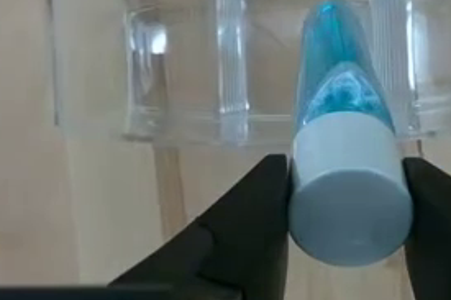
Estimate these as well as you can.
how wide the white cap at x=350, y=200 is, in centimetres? approx. 1.9 centimetres
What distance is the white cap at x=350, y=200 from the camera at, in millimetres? approx. 92 millimetres
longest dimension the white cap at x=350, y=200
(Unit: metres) approx. 0.029 metres
